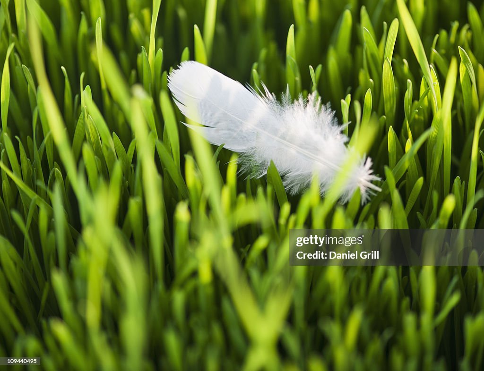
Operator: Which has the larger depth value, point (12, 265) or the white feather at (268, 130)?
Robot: the white feather at (268, 130)
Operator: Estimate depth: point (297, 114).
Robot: around 230 mm
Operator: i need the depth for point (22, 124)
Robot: around 233 mm
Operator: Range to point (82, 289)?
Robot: around 183 mm
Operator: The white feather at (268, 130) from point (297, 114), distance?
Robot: around 12 mm
